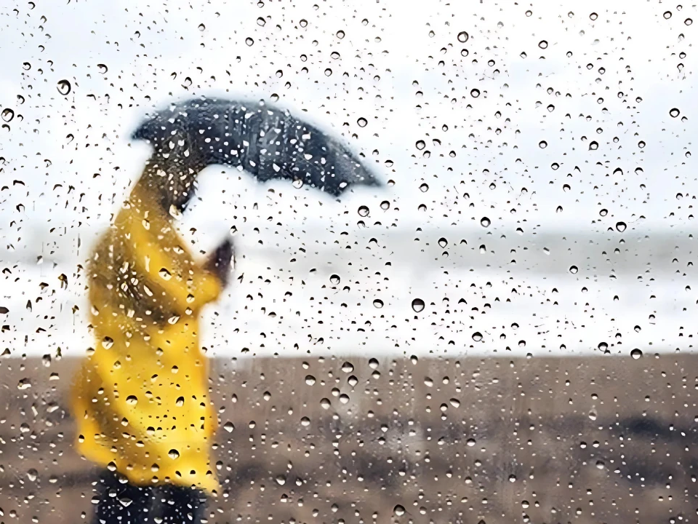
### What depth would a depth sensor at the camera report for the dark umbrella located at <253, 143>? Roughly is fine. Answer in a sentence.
The range from the camera to the dark umbrella located at <253, 143> is 256 centimetres.

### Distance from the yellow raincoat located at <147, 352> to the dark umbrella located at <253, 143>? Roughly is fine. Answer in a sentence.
Measured point to point, the dark umbrella located at <253, 143> and the yellow raincoat located at <147, 352> are 80 centimetres apart.

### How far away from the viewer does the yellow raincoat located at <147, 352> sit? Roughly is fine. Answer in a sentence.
The yellow raincoat located at <147, 352> has a depth from the camera of 257 centimetres.

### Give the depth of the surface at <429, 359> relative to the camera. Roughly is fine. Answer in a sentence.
The surface at <429, 359> is at a depth of 253 centimetres.

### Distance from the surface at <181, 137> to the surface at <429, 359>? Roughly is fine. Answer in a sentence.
The surface at <429, 359> and the surface at <181, 137> sit about 113 centimetres from each other.

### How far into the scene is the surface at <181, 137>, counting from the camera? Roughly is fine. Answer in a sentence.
The range from the camera to the surface at <181, 137> is 257 centimetres.

